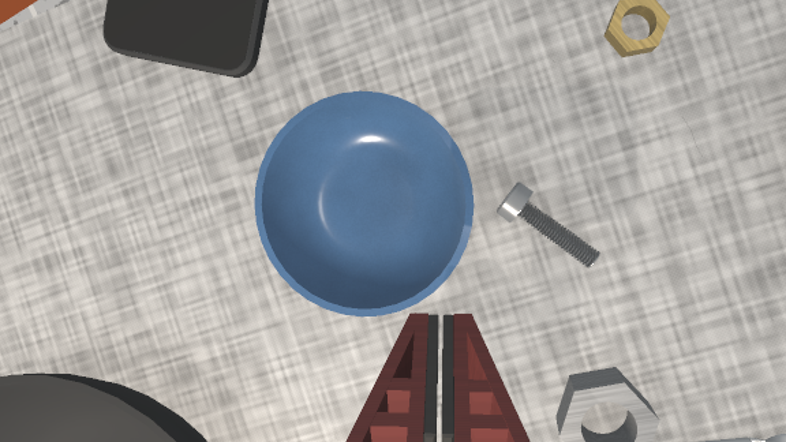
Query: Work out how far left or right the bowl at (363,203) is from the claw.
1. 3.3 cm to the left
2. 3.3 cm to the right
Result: 1
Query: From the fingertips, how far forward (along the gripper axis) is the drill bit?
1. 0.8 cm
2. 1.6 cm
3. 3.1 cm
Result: 3
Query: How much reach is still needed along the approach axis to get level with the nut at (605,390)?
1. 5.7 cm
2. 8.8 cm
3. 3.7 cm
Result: 3
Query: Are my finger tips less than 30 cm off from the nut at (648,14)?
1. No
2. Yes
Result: 2
